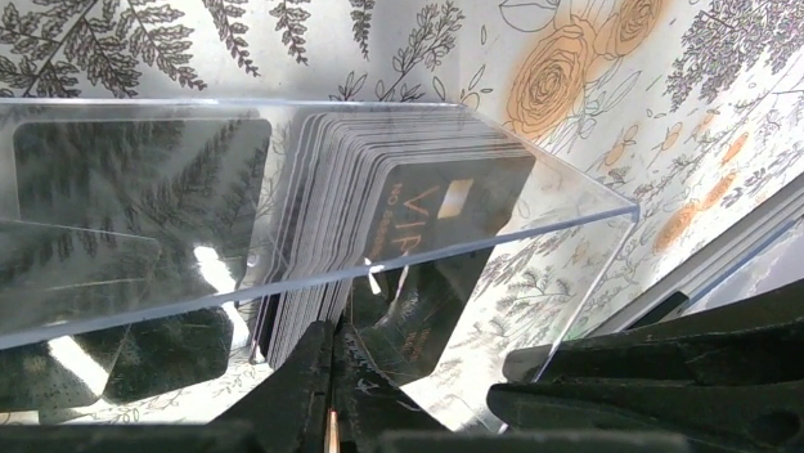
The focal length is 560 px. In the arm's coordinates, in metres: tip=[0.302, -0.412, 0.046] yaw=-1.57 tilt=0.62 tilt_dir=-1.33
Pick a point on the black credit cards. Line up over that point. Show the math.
Black credit cards: at (396, 160)
Where the gripper would land: (301, 297)
Gap right in the image ~ 0.016 m
Gap up in the image ~ 0.048 m
Image right, in the arm's axes = (cos(yaw), sin(yaw)) = (cos(-1.57), sin(-1.57)) = (0.001, -1.000)
Image up, in the arm's axes = (-sin(yaw), cos(yaw)) = (1.000, 0.001)
Move = gap right * image right + gap up * image up = 0.016 * (0.001, -1.000) + 0.048 * (1.000, 0.001) = (0.048, -0.016) m
Target = tip + move = (0.302, -0.412) + (0.048, -0.016) = (0.350, -0.428) m
Distance to move = sqrt(0.048**2 + (-0.016)**2) = 0.051 m
Lined up already (within 0.02 m)? 0.051 >= 0.02, so no
